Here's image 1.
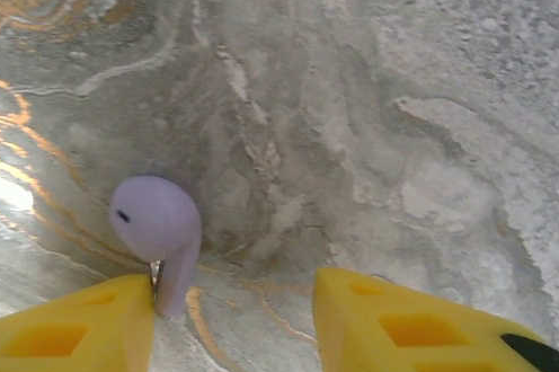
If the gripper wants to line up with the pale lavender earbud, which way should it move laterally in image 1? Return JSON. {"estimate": "left"}
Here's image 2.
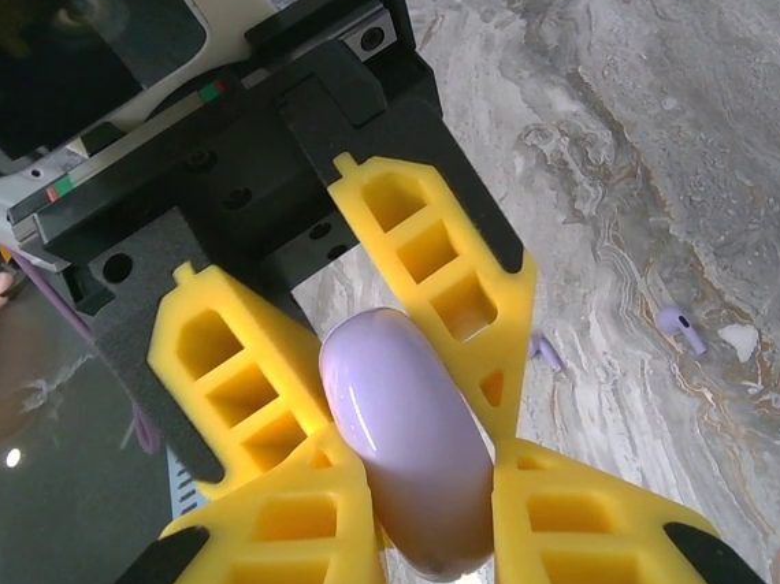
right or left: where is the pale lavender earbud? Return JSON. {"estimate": "right"}
